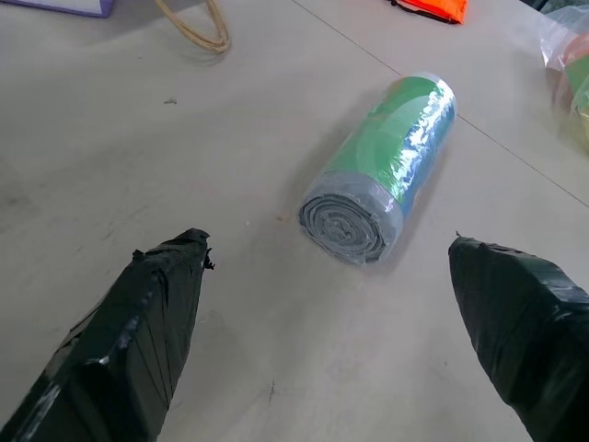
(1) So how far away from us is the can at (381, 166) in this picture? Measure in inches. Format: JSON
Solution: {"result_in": 7.5}
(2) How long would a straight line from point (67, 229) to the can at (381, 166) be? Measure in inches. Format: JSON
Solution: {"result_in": 6.3}
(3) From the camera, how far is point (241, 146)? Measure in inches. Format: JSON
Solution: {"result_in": 9.0}
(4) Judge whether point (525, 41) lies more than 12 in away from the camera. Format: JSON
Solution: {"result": true}
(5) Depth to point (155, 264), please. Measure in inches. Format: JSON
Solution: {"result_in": 2.9}
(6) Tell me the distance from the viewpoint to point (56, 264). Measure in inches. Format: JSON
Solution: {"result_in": 6.4}
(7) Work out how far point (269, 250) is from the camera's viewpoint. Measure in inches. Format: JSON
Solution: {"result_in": 7.7}
